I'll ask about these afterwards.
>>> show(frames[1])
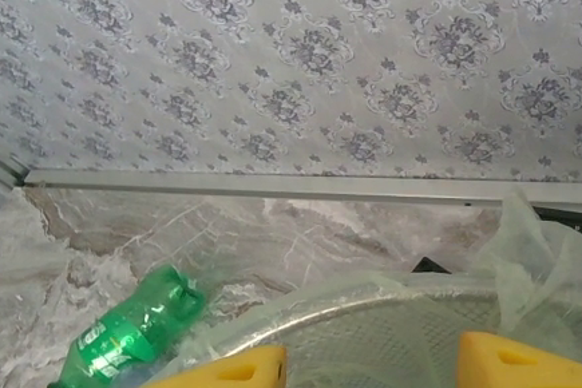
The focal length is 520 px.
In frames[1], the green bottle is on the left.
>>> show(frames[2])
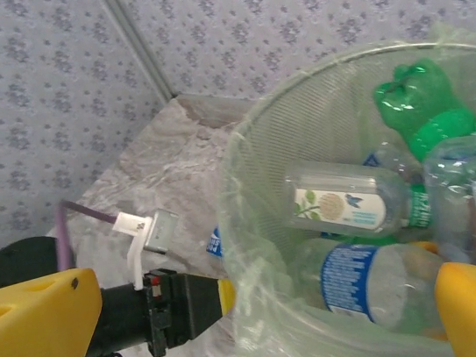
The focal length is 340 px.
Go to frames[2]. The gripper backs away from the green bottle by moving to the left.
